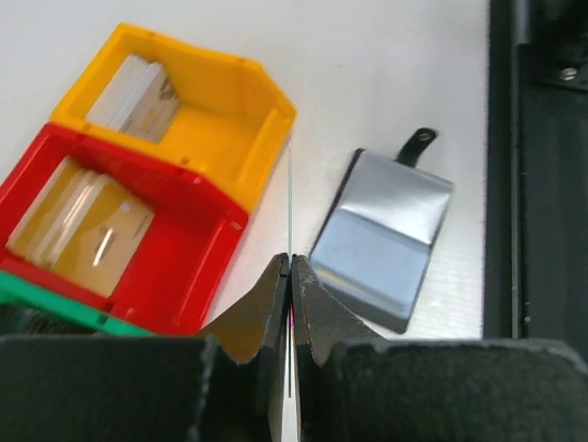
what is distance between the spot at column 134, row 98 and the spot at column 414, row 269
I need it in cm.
29.4
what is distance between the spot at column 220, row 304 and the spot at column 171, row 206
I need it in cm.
9.7
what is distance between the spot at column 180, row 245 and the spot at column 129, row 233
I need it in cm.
4.5
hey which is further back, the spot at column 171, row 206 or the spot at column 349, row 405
spot at column 171, row 206
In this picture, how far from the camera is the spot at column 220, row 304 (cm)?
36.7
